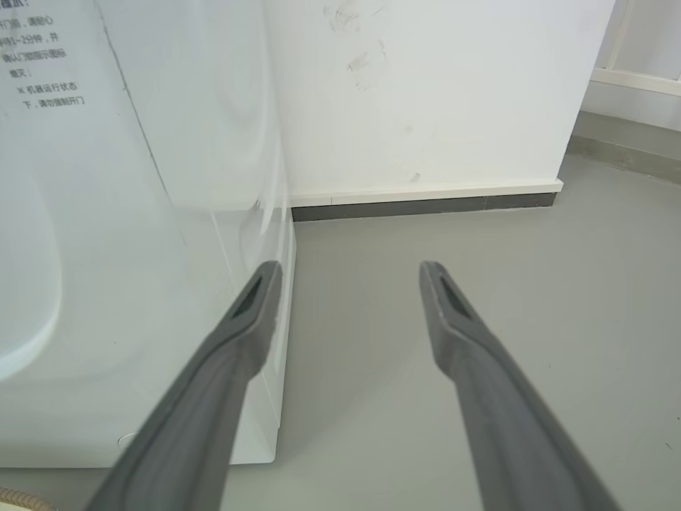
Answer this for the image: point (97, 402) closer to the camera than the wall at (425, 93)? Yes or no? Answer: yes
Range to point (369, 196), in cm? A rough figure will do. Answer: around 86 centimetres
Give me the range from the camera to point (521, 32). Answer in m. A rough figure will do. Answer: around 0.65 metres
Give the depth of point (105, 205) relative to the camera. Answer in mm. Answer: around 199 millimetres
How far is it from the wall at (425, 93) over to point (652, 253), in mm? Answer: around 605 millimetres
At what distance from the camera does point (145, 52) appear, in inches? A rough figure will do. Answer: around 7 inches
